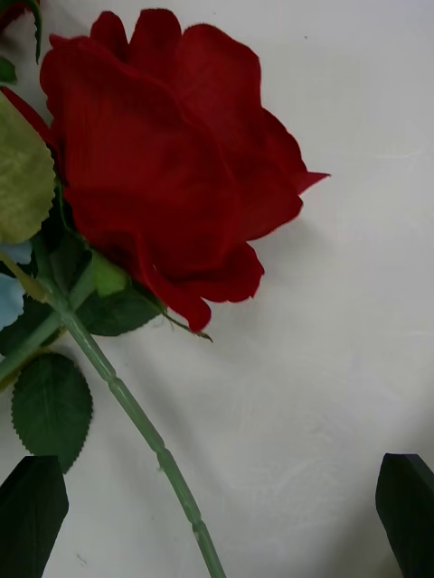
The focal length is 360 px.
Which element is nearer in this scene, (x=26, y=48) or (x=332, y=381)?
(x=26, y=48)

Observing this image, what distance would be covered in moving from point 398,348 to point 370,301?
0.03 metres

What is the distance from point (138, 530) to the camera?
0.570 feet

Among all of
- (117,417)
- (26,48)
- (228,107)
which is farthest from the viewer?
(117,417)

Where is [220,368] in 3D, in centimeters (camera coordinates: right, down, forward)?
(0.3, 3.5, 16.0)

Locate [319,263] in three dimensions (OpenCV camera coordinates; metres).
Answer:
(0.046, -0.012, 0.154)

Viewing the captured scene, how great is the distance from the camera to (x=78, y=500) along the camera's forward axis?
0.556ft

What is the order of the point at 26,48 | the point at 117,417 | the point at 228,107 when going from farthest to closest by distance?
the point at 117,417 > the point at 26,48 > the point at 228,107

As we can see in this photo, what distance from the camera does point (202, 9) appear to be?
0.13 m

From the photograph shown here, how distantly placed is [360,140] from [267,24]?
5.8 centimetres

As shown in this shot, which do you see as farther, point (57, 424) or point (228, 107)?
point (57, 424)

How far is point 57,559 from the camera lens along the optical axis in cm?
17.5

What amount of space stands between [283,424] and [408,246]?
0.10m

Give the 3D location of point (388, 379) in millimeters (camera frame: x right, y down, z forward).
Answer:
(82, 42, 165)

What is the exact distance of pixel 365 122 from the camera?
144 mm

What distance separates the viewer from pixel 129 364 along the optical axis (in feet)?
0.52

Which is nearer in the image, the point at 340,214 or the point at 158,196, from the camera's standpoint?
the point at 158,196

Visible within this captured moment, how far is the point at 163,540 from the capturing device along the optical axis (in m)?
0.17

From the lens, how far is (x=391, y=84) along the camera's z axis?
142 millimetres

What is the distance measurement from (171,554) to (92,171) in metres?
0.18

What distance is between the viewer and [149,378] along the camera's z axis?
160mm

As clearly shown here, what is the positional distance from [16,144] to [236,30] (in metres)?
0.10

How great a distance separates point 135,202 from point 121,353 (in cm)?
8.8
